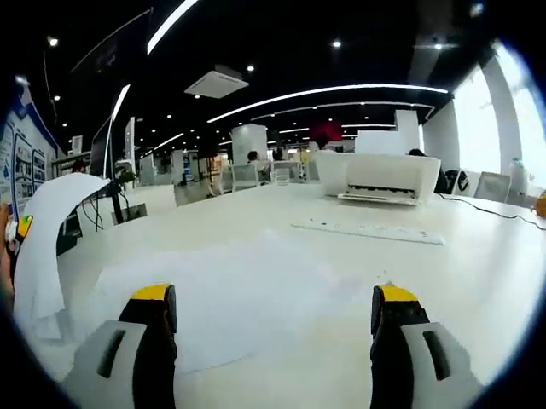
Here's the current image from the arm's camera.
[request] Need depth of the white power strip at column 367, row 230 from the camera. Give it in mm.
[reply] 288
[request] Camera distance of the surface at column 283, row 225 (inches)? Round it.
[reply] 14
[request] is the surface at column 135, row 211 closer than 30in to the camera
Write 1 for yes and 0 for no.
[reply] 0
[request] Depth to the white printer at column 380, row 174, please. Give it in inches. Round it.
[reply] 19
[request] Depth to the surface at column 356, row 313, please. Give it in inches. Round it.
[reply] 5
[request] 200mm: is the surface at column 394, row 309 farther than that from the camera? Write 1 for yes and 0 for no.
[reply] 0
